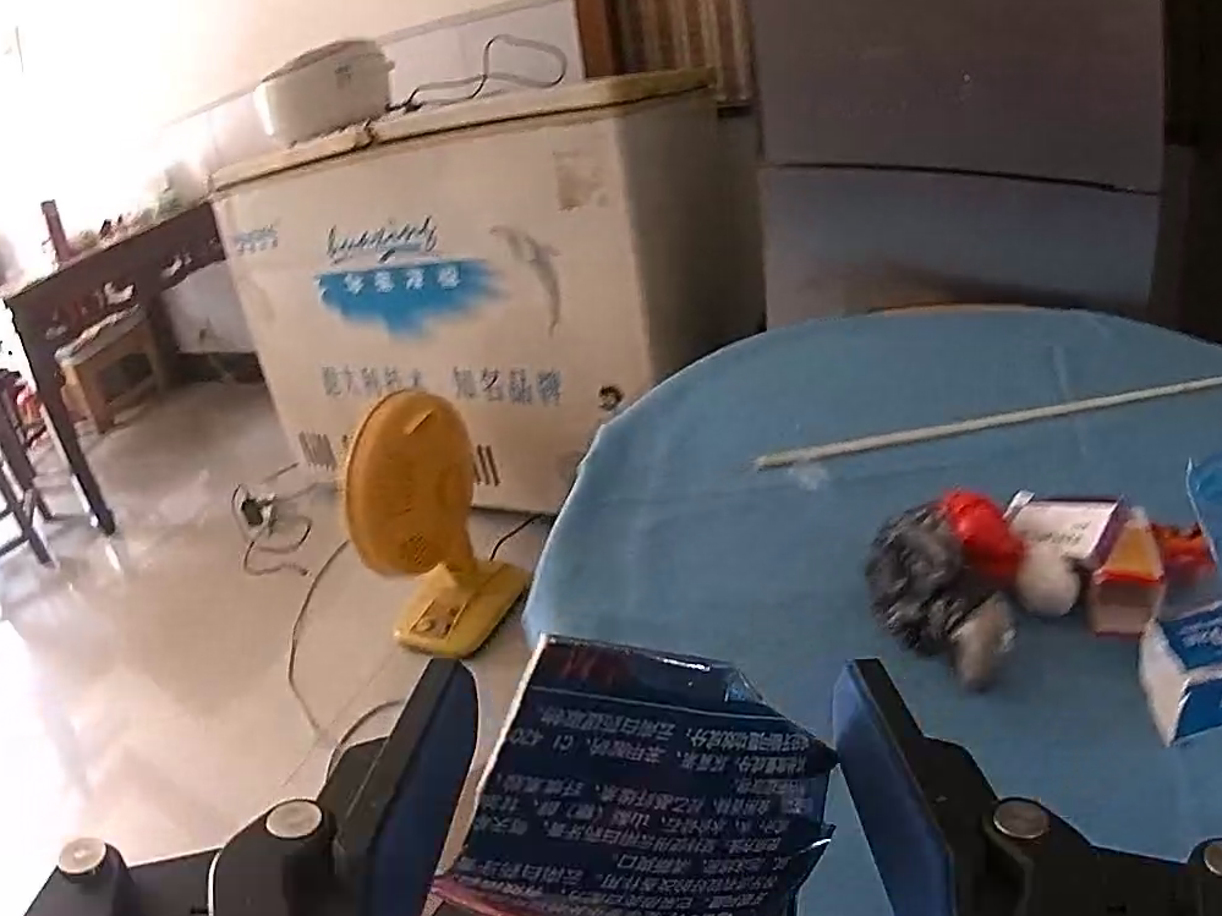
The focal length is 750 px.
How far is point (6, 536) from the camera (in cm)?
180.3
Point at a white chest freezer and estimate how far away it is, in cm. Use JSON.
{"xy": [530, 257], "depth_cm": 128.3}
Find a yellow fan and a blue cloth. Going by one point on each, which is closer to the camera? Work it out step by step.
Yellow fan: at (407, 472), depth ≈ 123.6 cm
Blue cloth: at (673, 549), depth ≈ 55.4 cm
Depths: 55.4 < 123.6
Closer to the camera: blue cloth
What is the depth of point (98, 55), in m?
2.120
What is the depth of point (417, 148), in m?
1.229
